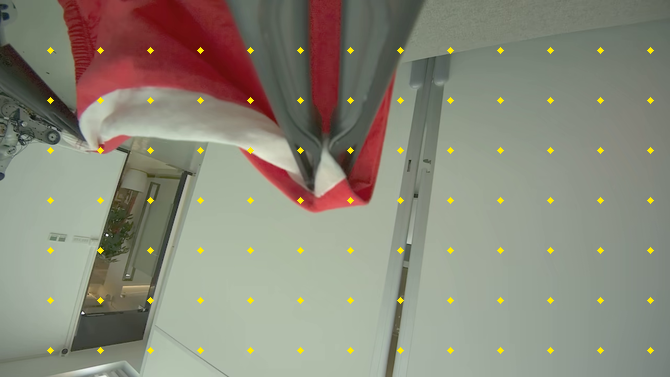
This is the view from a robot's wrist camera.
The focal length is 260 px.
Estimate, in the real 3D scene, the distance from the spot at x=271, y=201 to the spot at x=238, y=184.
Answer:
0.208 metres.
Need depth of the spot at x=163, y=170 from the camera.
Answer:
4.161 metres.
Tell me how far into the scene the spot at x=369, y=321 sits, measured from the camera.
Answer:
0.647 metres.
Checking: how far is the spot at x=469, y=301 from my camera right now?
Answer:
0.555 metres.
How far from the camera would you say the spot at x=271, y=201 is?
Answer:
0.931 metres.
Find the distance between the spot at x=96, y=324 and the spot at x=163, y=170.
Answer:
2.313 metres.
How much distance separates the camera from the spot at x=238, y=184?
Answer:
1.043 metres.
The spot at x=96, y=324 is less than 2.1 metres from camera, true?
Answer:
No.
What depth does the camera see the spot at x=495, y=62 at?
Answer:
0.677 metres.
